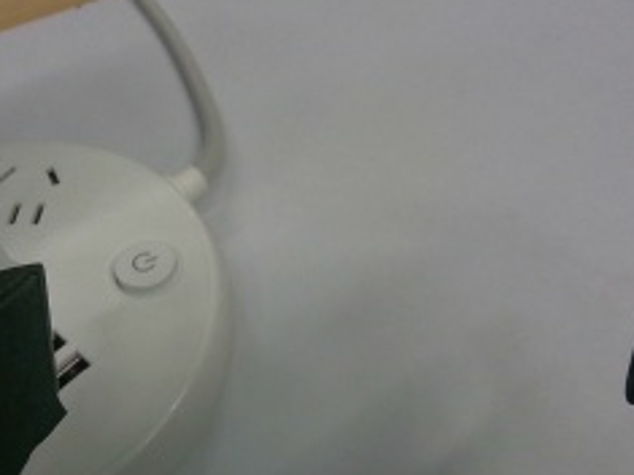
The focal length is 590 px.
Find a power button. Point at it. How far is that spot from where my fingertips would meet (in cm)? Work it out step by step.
Where the fingertips would meet: pixel (336, 303), depth ≈ 11.4 cm
Power button: pixel (149, 257), depth ≈ 14.9 cm
Forward = object depth - fingertip depth = 14.9 - 11.4 = 3.5 cm
Right of the fingertips ≈ -4.4 cm
Down from the fingertips ≈ -0.9 cm
Distance = sqrt(forward^2 + right^2 + down^2) = sqrt(3.5^2 + (-4.4)^2 + (-0.9)^2) = 5.7 cm
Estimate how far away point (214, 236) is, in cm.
19.3
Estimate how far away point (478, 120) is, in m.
0.229
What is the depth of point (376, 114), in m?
0.231
